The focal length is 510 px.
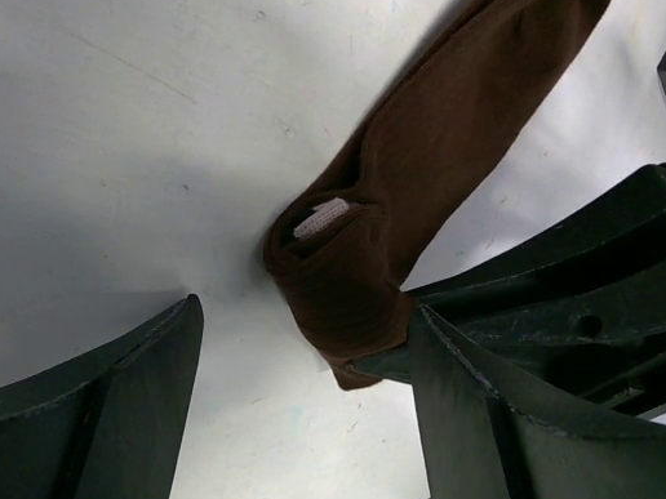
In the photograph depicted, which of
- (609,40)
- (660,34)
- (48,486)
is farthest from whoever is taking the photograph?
(660,34)

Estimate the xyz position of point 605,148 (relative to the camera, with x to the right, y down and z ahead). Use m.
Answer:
(0.190, -0.070, 0.352)

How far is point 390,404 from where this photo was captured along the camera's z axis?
0.287 meters

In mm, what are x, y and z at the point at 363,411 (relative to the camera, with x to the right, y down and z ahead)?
(16, 87, 268)

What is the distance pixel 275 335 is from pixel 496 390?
0.115m

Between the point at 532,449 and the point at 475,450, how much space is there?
2.4cm

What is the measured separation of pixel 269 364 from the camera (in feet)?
0.635

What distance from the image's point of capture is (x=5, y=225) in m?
0.107

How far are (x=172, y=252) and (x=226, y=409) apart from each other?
0.248 ft

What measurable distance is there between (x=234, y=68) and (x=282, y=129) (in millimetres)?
25

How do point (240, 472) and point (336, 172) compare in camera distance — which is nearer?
point (336, 172)

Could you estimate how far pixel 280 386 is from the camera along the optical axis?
0.673 ft

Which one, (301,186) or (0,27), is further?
(301,186)

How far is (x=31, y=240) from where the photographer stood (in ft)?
0.370

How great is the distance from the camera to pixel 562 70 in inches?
8.84

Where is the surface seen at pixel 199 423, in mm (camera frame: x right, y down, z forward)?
(-48, 63, 181)

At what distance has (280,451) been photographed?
0.228 meters

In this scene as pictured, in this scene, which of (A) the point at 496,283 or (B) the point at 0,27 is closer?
(B) the point at 0,27

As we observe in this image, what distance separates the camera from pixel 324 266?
0.161 metres

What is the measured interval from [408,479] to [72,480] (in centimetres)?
33.6

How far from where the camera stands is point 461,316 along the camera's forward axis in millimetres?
185

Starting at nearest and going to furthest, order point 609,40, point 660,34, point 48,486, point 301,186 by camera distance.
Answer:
point 48,486, point 301,186, point 609,40, point 660,34

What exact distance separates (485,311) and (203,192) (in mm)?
108
